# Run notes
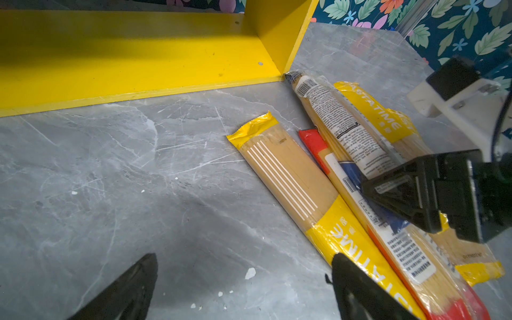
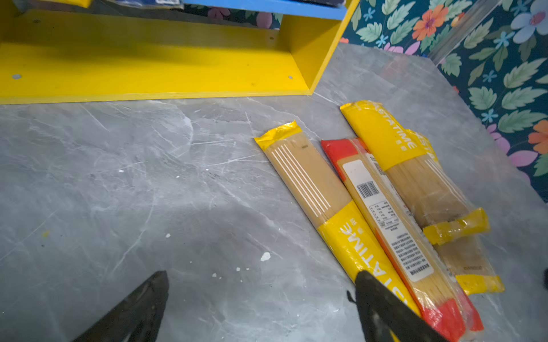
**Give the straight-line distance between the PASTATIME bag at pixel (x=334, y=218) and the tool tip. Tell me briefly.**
Distance is 0.186 m.

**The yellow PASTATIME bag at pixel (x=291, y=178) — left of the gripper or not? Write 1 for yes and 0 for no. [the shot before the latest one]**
0

